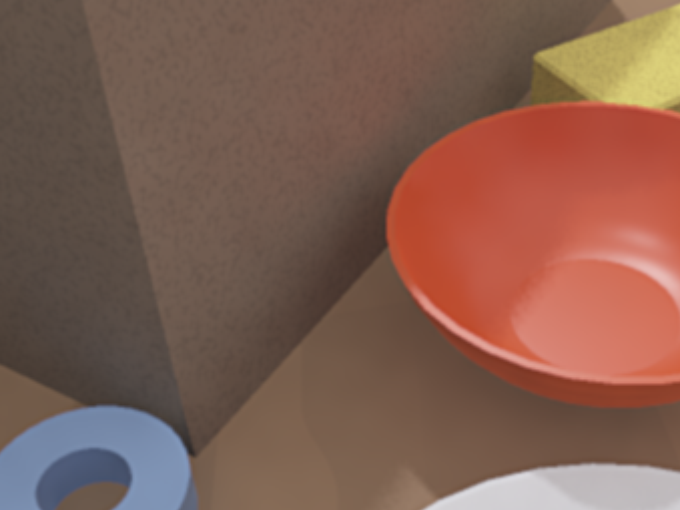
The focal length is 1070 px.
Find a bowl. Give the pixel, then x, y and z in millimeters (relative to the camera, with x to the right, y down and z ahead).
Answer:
[610,251], at (118, -1, 459)

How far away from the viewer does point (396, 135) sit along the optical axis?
451mm

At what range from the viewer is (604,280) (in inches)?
17.57

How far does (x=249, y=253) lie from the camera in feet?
1.250

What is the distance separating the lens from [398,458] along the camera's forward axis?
15.17 inches

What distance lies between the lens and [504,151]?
1.518ft
